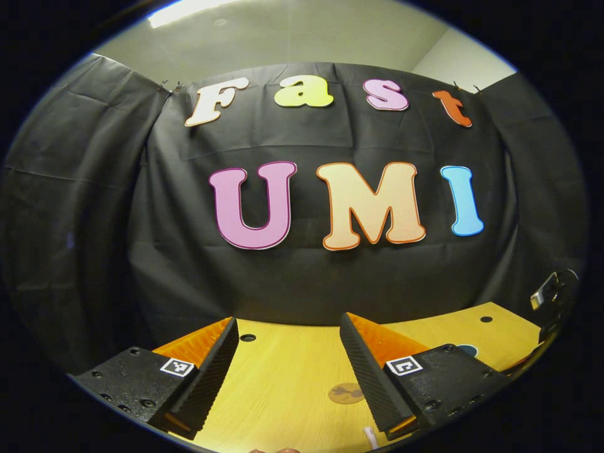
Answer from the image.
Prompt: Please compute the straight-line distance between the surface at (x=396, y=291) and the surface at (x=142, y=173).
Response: around 111.3 centimeters

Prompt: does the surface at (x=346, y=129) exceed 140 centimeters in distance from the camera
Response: no

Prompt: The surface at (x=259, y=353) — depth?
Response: around 43.9 centimeters

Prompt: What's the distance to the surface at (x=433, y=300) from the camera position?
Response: around 57.1 centimeters

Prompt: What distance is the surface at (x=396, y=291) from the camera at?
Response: around 58.6 centimeters

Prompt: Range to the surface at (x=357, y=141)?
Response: around 62.1 centimeters

